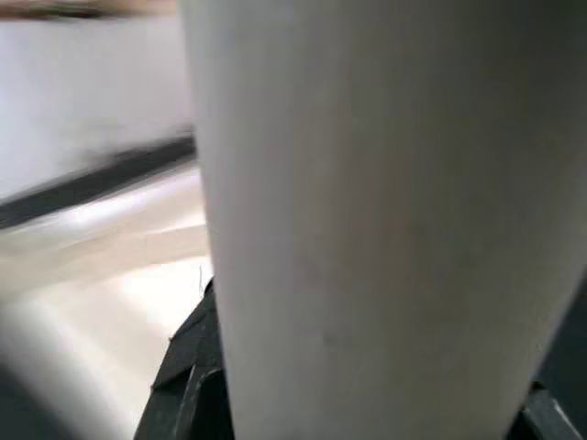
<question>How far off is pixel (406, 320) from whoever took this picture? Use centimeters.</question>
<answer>5.0</answer>
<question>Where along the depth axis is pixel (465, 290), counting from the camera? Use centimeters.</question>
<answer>4.8</answer>
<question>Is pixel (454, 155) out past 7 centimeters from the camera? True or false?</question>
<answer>false</answer>
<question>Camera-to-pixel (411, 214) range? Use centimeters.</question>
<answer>4.4</answer>
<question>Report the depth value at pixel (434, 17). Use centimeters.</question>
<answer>3.6</answer>
